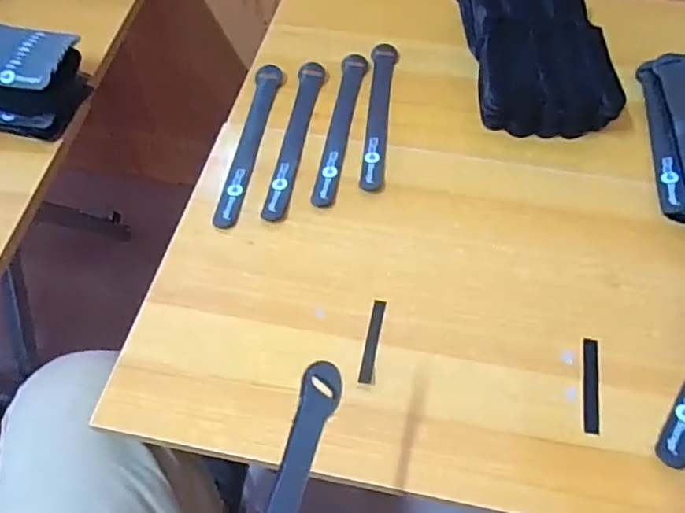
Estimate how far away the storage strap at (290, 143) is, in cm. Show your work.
Endpoints: (315, 63), (273, 221)
Physical size ≈ 15.2 cm
Size in the image = √((315 - 273)² + (221 - 63)²) = 163 px
Focal length ≈ 590 px
Depth = focal length · physical size / size in the image = 590 · 15.2 / 163 = 55.0 cm
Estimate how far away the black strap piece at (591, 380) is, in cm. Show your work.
Endpoints: (590, 338), (591, 434)
Physical size ≈ 6.7 cm
Size in the image = √((591 - 590)² + (434 - 338)²) = 96 px
Depth = focal length · physical size / size in the image = 590 · 6.7 / 96 = 41.2 cm
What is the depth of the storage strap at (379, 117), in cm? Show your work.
Endpoints: (386, 44), (372, 191)
Physical size ≈ 14.2 cm
Size in the image = √((386 - 372)² + (191 - 44)²) = 148 px
Depth = focal length · physical size / size in the image = 590 · 14.2 / 148 = 56.6 cm
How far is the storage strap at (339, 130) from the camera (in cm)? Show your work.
Endpoints: (358, 54), (322, 207)
Physical size ≈ 14.8 cm
Size in the image = √((358 - 322)² + (207 - 54)²) = 157 px
Depth = focal length · physical size / size in the image = 590 · 14.8 / 157 = 55.6 cm
